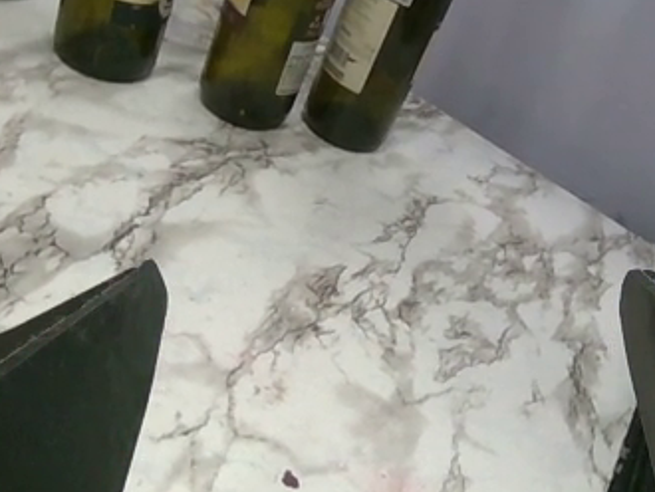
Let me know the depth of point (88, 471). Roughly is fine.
About 5 in

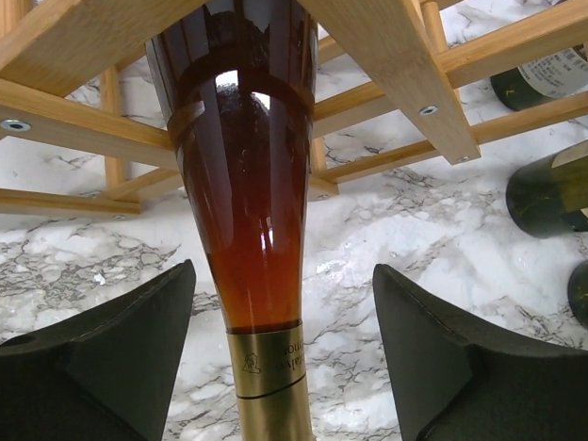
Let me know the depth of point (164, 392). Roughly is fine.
About 5 in

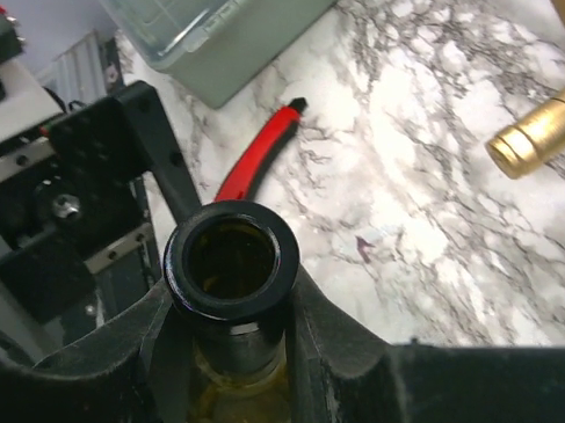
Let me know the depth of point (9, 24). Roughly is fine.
About 8 in

